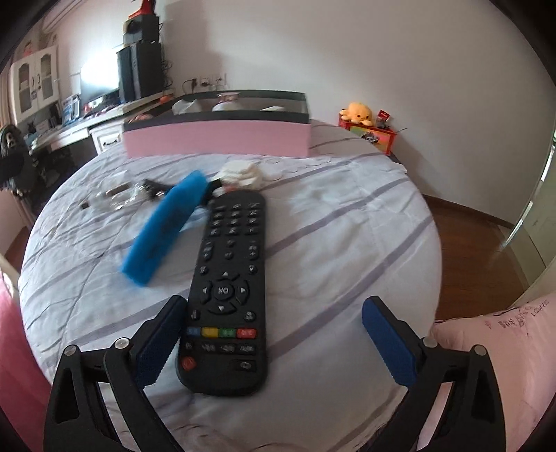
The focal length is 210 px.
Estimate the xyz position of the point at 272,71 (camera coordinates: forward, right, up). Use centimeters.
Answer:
(99.4, -0.8, 99.6)

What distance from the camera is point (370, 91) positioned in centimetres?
99.8

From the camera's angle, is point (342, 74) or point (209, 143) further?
point (342, 74)

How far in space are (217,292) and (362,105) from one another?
4.097ft

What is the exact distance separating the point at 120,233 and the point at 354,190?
22.6 centimetres

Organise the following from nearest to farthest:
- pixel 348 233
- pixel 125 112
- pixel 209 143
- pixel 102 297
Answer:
pixel 102 297, pixel 348 233, pixel 209 143, pixel 125 112

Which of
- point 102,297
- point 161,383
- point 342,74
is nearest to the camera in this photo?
point 161,383

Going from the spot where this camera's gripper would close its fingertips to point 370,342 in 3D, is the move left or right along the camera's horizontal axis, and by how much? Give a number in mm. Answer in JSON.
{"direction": "right", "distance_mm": 52}

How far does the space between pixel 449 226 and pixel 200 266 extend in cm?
188.6

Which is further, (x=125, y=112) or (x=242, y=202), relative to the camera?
(x=125, y=112)

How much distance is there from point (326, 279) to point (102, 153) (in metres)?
0.443

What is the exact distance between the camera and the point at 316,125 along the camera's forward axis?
0.361 metres

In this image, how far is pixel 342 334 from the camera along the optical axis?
0.337 feet

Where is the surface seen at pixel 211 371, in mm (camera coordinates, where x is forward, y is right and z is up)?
(80, -28, -60)

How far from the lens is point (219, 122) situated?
23.1 cm

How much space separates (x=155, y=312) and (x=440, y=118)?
1.760 m

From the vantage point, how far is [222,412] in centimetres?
7.1

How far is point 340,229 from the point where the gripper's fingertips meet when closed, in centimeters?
7.4

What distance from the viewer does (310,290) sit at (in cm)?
12.3

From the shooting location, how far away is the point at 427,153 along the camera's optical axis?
1.199 m

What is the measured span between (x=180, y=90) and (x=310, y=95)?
85.3 cm

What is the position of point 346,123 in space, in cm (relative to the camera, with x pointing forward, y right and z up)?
(100.2, 39.4, 62.7)

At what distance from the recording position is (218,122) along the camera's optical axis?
231mm

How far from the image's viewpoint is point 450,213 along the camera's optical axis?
4.674 ft

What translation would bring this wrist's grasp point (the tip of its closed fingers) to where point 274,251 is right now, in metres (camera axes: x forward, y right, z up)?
(0.015, -0.001, 0.028)

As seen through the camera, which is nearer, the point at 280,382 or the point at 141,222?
the point at 280,382

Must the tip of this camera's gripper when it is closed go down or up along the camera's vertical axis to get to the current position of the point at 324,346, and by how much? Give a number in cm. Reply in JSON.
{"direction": "down", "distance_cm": 1.9}
